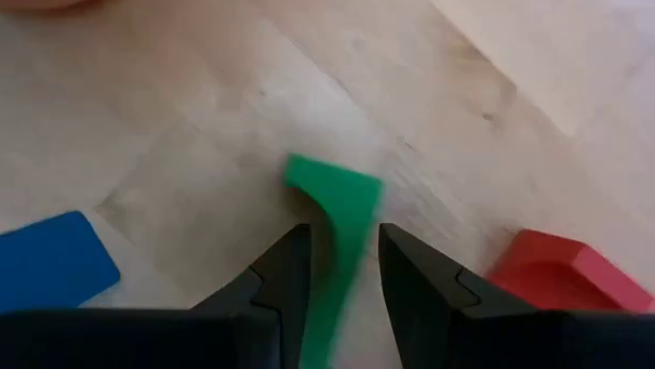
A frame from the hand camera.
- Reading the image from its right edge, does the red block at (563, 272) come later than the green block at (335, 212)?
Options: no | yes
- no
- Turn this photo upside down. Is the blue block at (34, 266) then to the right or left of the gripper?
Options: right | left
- right
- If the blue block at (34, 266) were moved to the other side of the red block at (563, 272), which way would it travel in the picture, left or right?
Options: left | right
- right
